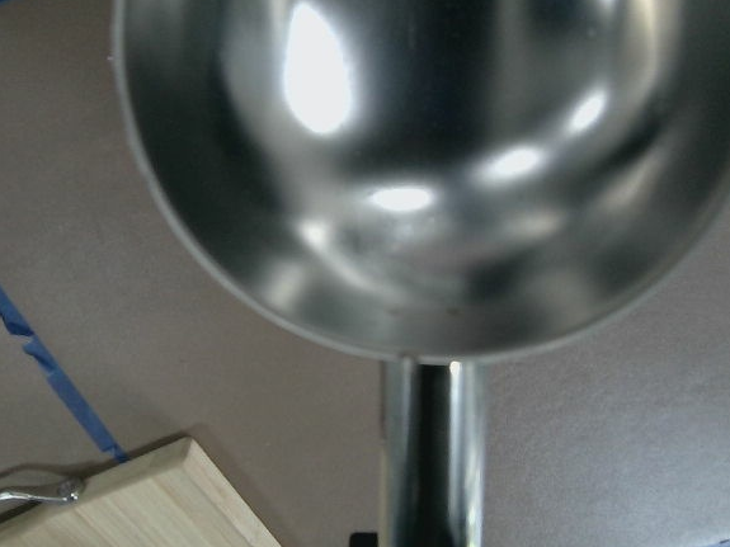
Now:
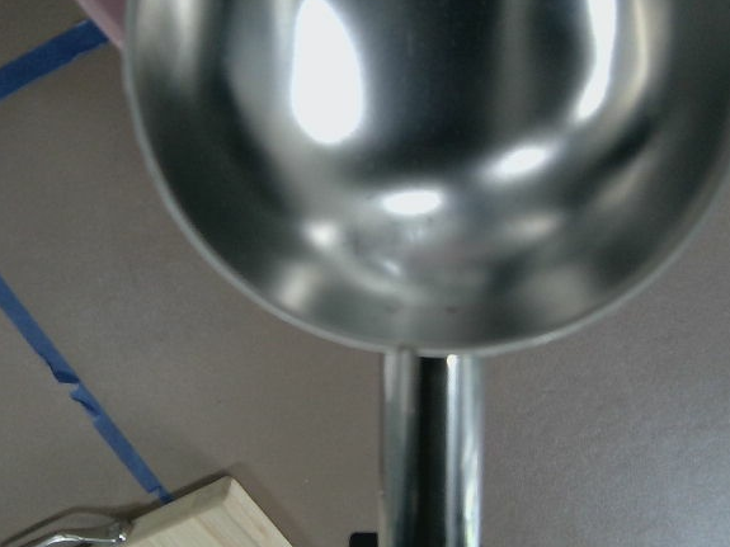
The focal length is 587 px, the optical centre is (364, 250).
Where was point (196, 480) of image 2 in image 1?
[154, 440]
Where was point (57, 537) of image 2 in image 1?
[5, 494]
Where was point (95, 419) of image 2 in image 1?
[49, 374]
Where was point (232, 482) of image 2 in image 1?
[192, 443]
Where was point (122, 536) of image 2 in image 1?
[74, 494]
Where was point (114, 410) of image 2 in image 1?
[70, 366]
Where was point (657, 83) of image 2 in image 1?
moved
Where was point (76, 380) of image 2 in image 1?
[30, 332]
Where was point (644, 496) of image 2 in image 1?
[598, 468]
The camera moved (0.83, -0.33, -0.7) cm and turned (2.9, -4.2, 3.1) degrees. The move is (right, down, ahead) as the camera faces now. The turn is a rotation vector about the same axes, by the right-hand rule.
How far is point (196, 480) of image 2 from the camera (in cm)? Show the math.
Match in image 1: (154, 440)
Lens distortion: small
Without the rotation = (154, 440) rotated by (-2.9, 4.2, -3.1) degrees = (209, 479)
Shift in x = 209 − 196 = 13 px
Pixels from centre = 209 − 364 = -155 px
Depth = (focal length × move right − pixels from centre × move ahead) ÷ shift = (587 × 0.83 − (-155) × (-0.7)) ÷ 13 = (487.21 − 108.5) ÷ 13 = 378.71 ÷ 13 = 29.1 cm
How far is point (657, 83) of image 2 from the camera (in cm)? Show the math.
Match in image 1: it moved, so can't triangulate
Depth ≈ 11.3 cm
